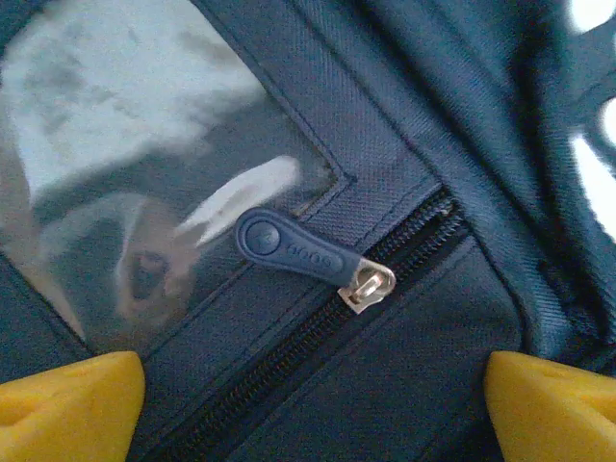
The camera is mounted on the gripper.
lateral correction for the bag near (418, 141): Right.
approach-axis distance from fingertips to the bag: 3 cm.
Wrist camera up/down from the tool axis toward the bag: Up.
